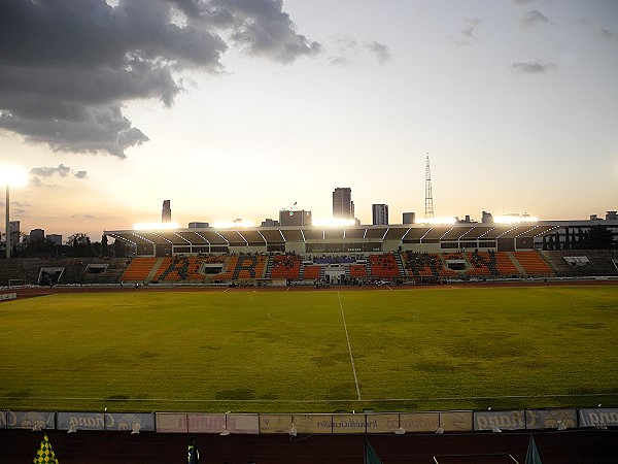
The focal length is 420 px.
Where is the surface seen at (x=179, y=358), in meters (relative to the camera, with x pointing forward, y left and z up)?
(24.95, 7.66, -7.48)

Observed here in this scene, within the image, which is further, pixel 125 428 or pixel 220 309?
pixel 220 309

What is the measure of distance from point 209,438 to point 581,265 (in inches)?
3280

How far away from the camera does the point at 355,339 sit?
29.0m

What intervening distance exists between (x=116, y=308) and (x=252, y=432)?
1471 inches

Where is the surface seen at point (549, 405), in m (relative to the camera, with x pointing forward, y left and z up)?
(16.78, -9.59, -6.92)

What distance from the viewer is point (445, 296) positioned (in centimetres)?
5294

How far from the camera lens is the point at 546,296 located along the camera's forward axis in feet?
166

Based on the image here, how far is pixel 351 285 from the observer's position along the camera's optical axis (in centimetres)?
7344

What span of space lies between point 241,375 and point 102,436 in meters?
7.08

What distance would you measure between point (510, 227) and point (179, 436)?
76437 millimetres

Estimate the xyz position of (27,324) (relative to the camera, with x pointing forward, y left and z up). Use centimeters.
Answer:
(3750, 2510, -821)

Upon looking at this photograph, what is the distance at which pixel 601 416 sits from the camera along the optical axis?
1496 centimetres

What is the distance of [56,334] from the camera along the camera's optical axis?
3266 centimetres

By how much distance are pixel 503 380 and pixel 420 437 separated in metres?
7.04

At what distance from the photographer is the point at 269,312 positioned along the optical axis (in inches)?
1655

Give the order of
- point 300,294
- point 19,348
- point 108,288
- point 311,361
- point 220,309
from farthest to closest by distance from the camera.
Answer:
point 108,288, point 300,294, point 220,309, point 19,348, point 311,361

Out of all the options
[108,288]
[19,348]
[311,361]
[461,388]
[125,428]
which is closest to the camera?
[125,428]

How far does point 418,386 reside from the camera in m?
19.3

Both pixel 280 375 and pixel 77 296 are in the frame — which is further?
pixel 77 296

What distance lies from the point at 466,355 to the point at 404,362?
397 centimetres

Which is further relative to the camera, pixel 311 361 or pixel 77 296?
pixel 77 296

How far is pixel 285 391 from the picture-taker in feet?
62.1
